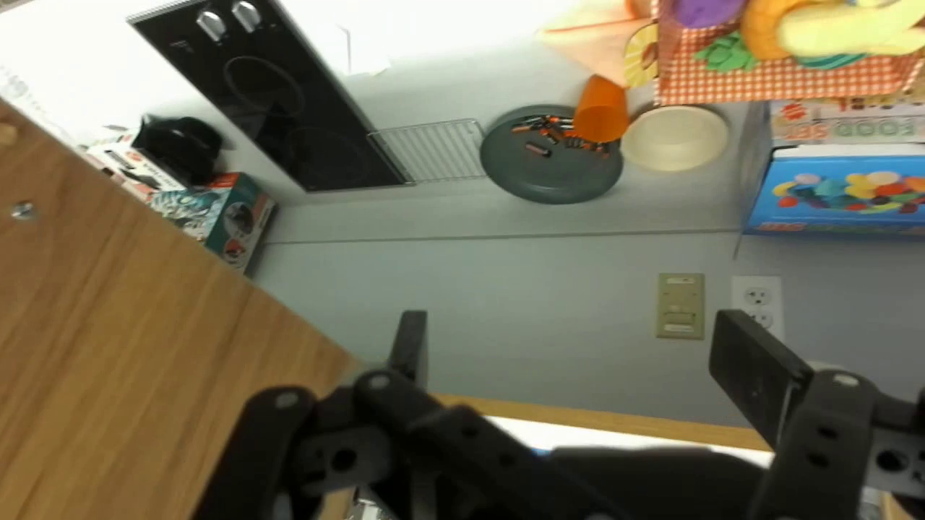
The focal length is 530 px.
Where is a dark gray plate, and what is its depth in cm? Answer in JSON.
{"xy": [569, 178], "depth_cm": 98.8}
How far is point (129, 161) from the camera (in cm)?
121.8
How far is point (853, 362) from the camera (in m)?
0.74
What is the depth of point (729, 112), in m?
0.79
